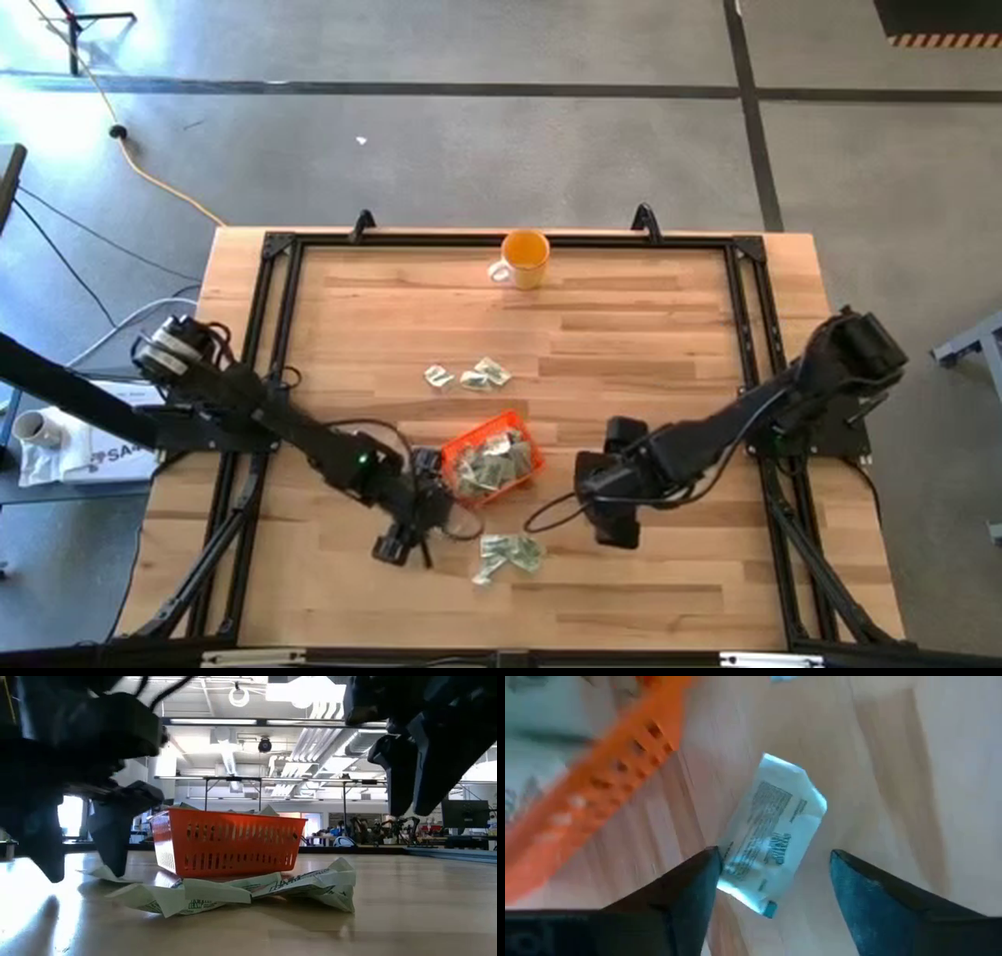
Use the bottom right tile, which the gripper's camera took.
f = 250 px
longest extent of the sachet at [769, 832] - 57mm
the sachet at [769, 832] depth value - 98mm
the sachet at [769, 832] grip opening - 32mm
